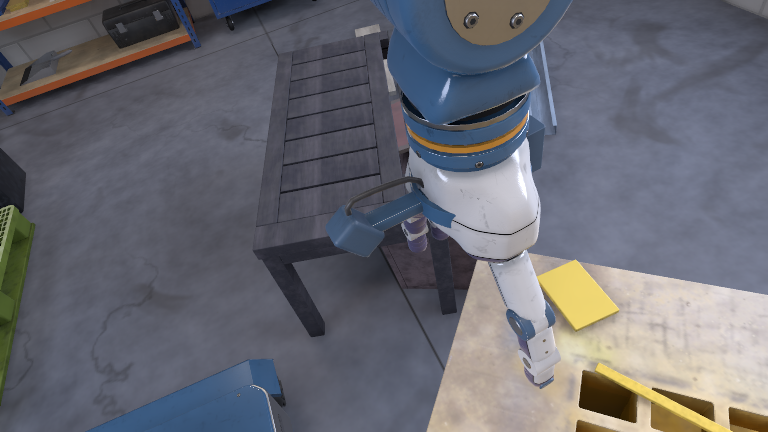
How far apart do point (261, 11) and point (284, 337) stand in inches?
97.64

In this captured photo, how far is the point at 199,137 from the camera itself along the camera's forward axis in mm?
2255

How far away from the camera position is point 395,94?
7.184 feet

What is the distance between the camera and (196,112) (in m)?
2.414

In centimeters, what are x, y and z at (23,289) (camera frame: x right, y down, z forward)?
(-137.8, 28.1, 178.3)

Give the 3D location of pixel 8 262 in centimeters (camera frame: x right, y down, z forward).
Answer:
(-150.9, 18.7, 187.4)

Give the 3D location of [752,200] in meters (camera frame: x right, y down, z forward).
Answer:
(1.153, -0.048, 1.459)

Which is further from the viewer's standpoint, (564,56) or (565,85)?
(564,56)

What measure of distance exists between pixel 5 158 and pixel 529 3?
2.744 metres

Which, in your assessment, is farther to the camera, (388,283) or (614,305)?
(388,283)

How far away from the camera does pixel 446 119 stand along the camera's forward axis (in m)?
0.186

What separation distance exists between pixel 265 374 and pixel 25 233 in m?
1.454

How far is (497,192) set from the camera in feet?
0.723

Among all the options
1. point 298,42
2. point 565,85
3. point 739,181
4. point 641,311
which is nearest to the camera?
point 641,311

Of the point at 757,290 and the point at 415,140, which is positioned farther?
the point at 757,290

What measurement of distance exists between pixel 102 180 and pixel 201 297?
989 millimetres

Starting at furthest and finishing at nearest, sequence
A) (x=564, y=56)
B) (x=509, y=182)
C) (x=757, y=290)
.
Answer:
(x=564, y=56), (x=757, y=290), (x=509, y=182)

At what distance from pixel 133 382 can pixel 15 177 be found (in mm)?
1412

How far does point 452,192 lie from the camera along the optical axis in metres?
0.226

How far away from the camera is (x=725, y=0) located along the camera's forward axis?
7.221 ft

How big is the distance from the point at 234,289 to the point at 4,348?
803 mm

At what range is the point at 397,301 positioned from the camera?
1.449 meters

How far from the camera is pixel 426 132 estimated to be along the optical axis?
0.677ft
